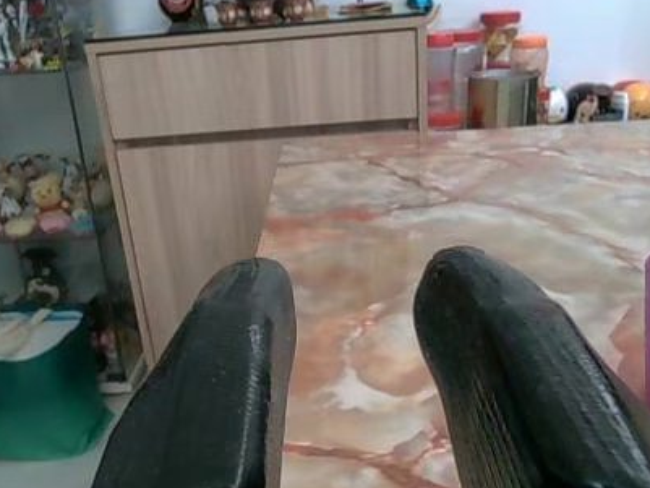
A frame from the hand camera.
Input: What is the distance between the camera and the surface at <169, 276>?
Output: roughly 127.0cm
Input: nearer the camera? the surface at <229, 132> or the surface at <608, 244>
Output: the surface at <608, 244>
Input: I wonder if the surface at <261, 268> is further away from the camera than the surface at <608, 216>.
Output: no
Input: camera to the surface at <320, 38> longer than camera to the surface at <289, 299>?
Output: yes
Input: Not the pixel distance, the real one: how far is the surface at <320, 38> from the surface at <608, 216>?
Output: roughly 62.5cm
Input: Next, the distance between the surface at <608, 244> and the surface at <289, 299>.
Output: roughly 54.0cm
